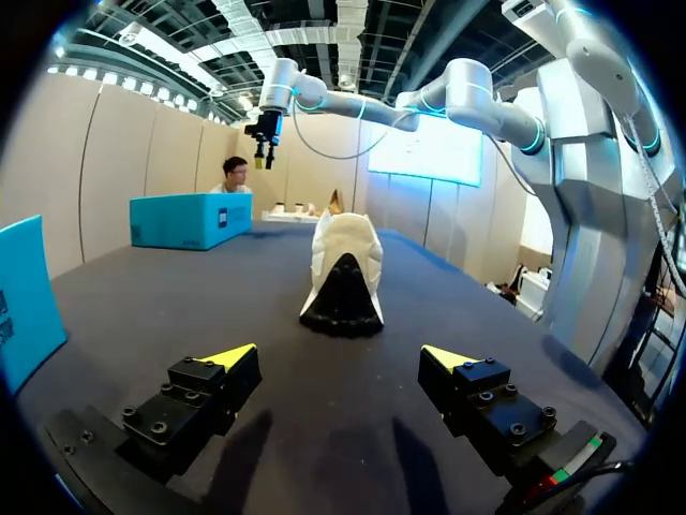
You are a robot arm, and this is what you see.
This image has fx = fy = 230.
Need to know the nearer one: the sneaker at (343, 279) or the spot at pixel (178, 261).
Of the sneaker at (343, 279) and the spot at pixel (178, 261), the shallower in depth is the sneaker at (343, 279).
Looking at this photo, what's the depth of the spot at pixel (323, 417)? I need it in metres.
Along the camera's viewing axis, the spot at pixel (323, 417) is 0.128 m out.
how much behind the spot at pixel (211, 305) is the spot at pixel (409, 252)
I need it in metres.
In this image, the spot at pixel (409, 252) is behind the spot at pixel (211, 305) by roughly 0.411 m.
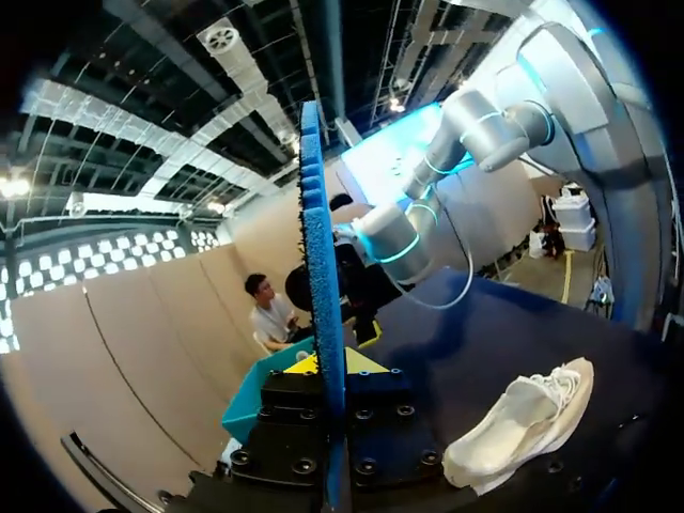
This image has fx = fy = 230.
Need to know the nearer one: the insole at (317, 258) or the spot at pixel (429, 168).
Of the insole at (317, 258) and the spot at pixel (429, 168), the shallower in depth is the insole at (317, 258).
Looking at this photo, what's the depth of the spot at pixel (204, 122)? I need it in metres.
Along the camera's viewing axis, the spot at pixel (204, 122) is 3.344 m out.
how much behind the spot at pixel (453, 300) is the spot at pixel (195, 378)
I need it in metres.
In this image, the spot at pixel (195, 378) is behind the spot at pixel (453, 300) by roughly 0.779 m.
